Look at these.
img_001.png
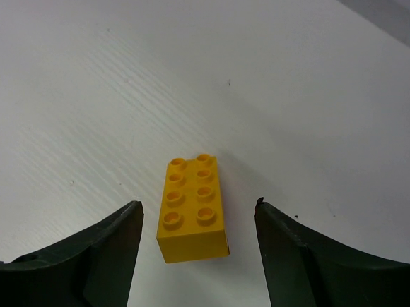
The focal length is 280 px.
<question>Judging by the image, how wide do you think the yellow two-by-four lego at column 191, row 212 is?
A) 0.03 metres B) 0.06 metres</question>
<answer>A</answer>
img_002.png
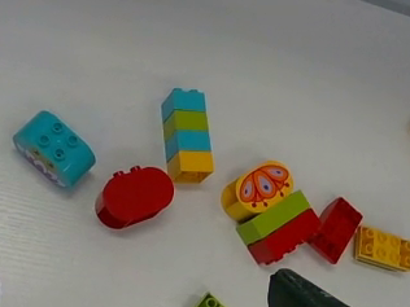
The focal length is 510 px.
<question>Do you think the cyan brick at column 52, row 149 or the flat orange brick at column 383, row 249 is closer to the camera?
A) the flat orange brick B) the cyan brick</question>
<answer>B</answer>
